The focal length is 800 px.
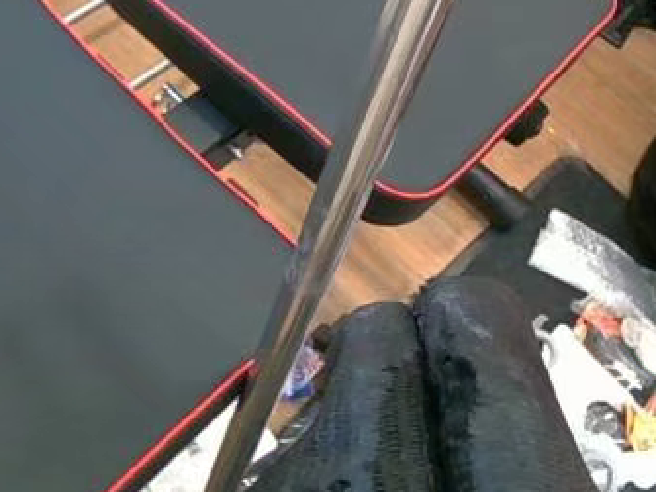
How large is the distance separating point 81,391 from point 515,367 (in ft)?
1.01

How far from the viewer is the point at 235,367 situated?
1.238ft

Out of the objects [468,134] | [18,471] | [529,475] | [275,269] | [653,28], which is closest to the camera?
[529,475]

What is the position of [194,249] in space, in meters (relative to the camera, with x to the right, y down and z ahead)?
(-0.066, 0.001, 0.403)

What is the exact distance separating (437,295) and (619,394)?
0.91 meters

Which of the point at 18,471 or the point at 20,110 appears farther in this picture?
the point at 20,110

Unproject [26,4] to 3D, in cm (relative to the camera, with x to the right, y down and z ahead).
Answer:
(-17.1, -13.7, 44.9)

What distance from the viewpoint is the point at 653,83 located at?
1.24m

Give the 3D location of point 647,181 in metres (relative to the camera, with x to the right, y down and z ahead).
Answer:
(0.435, -0.088, 1.042)

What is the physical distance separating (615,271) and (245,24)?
0.70 meters

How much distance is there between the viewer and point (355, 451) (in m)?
0.07

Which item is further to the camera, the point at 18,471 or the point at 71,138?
the point at 71,138

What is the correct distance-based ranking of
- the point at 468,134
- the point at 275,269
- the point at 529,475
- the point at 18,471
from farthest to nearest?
the point at 468,134
the point at 275,269
the point at 18,471
the point at 529,475

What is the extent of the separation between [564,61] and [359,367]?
1.619 feet

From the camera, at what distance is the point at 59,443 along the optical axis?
1.124 feet

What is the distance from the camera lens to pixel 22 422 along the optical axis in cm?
34.4

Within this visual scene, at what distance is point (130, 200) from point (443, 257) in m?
0.63

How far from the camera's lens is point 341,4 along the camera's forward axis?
1.683 ft

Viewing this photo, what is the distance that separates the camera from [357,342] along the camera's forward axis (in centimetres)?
9.1

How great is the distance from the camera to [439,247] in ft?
3.25

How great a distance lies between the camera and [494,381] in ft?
0.25

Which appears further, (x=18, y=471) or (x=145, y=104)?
(x=145, y=104)

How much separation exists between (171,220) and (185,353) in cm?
7.3
